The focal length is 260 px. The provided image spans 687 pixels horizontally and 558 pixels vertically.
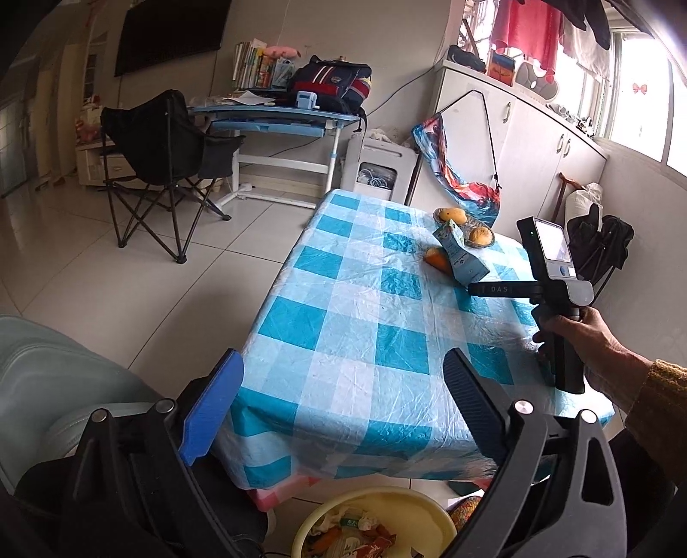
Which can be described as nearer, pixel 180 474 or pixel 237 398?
pixel 180 474

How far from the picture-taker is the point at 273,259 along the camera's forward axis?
1.061 meters

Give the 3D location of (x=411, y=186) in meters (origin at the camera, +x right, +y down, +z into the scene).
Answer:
(0.368, -0.490, 1.308)

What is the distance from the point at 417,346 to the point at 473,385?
0.177 m

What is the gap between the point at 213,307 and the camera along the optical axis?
79.3 cm

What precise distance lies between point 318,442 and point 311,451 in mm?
32

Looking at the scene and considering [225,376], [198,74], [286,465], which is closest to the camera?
[225,376]

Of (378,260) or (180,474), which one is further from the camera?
(378,260)

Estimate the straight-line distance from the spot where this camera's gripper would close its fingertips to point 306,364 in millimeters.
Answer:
99

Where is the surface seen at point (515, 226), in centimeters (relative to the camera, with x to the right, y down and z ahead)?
(102.6, -30.9, 129.8)

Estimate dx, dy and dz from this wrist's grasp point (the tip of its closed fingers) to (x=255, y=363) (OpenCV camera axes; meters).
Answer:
(-0.072, 0.036, 0.075)

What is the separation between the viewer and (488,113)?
97.8 cm

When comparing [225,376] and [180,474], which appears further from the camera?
[225,376]

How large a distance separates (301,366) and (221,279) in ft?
2.656

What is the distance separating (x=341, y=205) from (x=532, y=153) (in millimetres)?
1277

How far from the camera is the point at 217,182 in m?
1.468

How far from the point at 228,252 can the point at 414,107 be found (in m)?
1.239

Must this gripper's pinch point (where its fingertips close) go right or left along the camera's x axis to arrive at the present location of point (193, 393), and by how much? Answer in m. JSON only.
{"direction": "left", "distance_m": 0.052}

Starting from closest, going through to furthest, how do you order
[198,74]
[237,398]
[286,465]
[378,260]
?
[237,398]
[286,465]
[378,260]
[198,74]

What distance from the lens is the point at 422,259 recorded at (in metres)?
0.403

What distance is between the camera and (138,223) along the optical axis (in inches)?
33.22

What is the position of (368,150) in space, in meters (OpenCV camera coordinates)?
(0.132, -0.645, 1.213)

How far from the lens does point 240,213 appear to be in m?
1.332

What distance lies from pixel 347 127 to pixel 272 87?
0.504m

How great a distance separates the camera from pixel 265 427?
0.642 feet

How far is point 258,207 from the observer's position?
1.421 metres

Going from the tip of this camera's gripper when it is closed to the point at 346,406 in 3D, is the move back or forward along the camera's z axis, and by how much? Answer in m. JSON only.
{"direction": "forward", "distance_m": 0.060}
